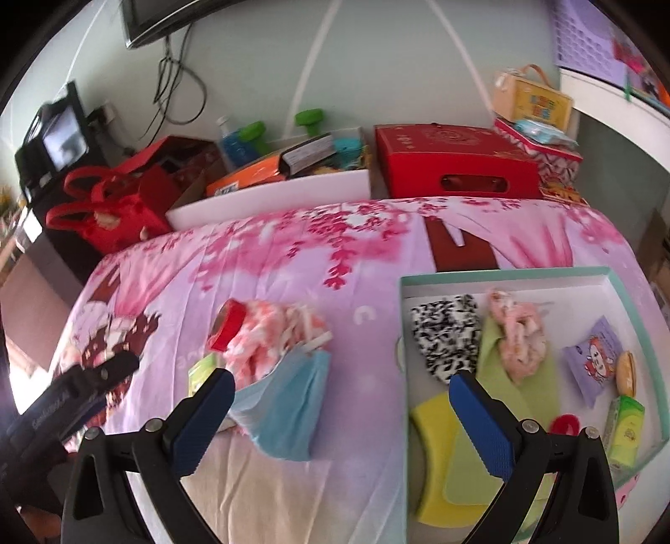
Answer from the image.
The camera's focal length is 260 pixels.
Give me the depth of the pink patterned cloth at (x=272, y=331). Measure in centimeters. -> 18.2 cm
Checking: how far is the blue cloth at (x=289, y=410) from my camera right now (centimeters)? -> 15.3 cm
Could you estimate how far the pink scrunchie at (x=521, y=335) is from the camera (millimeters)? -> 150 mm
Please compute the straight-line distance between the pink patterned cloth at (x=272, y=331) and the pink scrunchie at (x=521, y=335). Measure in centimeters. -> 18.3 cm
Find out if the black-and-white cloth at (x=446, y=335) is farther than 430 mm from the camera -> nope
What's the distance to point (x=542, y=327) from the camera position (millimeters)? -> 192 mm
